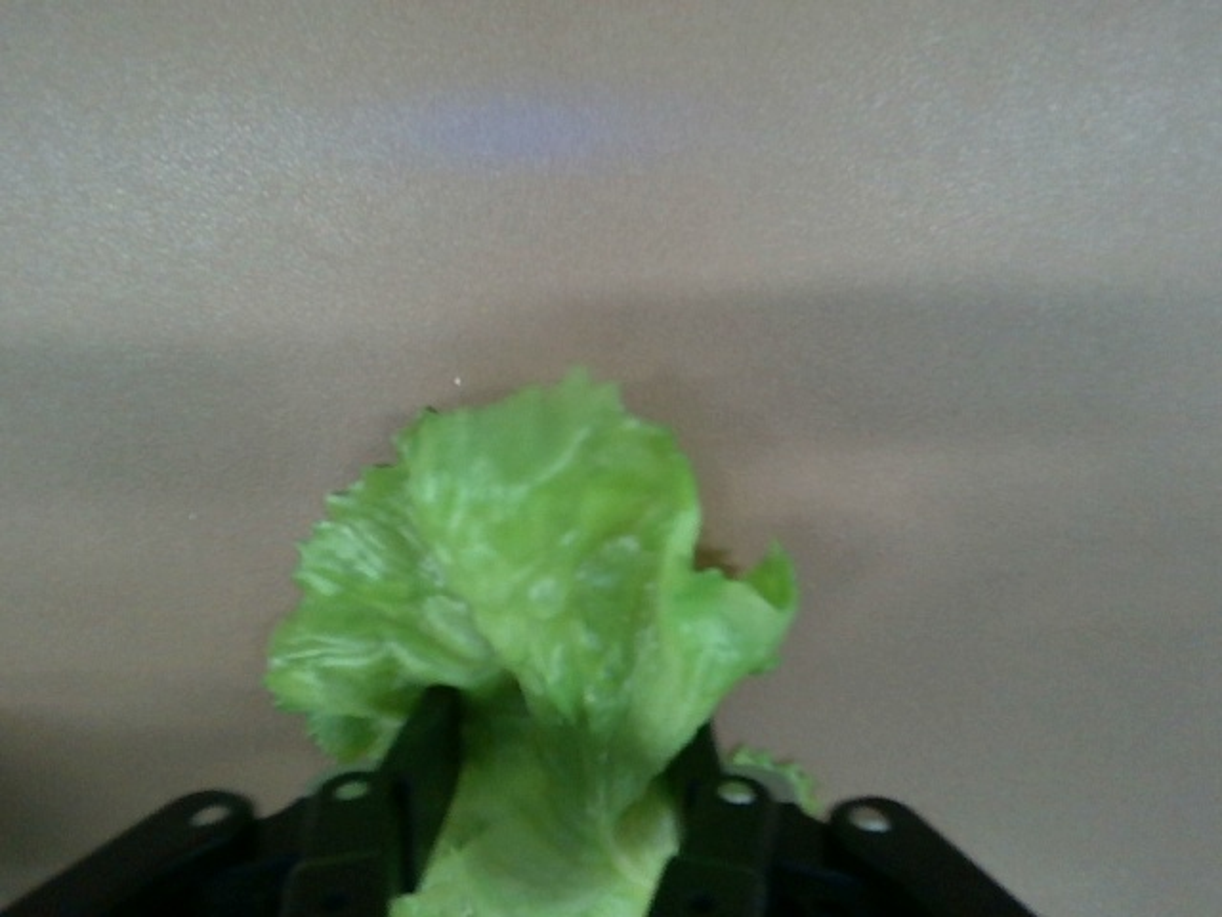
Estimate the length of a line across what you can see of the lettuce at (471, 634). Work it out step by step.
Real size ≈ 7.7 cm
Opposite edges: (304, 547), (682, 744)
Apparent size = √((682 − 304)² + (744 − 547)²) = 426 px
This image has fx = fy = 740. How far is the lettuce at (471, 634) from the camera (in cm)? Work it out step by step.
Distance from the camera = focal length × real size / apparent size = 740 × 7.7 / 426 = 13.4 cm
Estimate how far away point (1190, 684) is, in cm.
16.2
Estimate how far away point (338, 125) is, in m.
0.13
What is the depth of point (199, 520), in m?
0.14
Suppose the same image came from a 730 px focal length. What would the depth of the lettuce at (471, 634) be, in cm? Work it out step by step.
Distance from the camera = focal length × real size / apparent size = 730 × 7.7 / 426 = 13.2 cm
